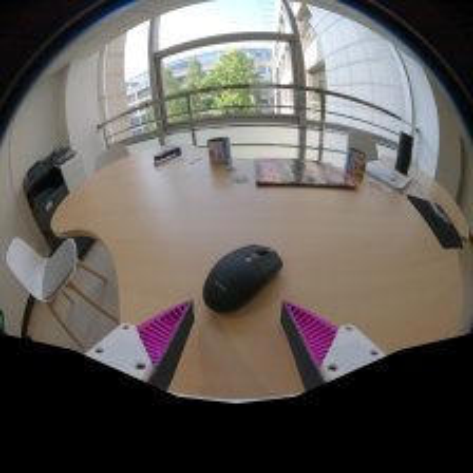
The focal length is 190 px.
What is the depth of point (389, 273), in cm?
20.7
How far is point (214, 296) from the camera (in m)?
0.19
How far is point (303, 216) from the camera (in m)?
0.33
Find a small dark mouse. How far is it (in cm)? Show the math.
Location: (243, 271)
Endpoints: (222, 259), (255, 292)
Size in the image = √((255 - 222)² + (292 - 259)²) = 47 px
Physical size ≈ 5.4 cm
Depth = focal length × physical size / size in the image = 190 × 5.4 / 47 = 21.8 cm
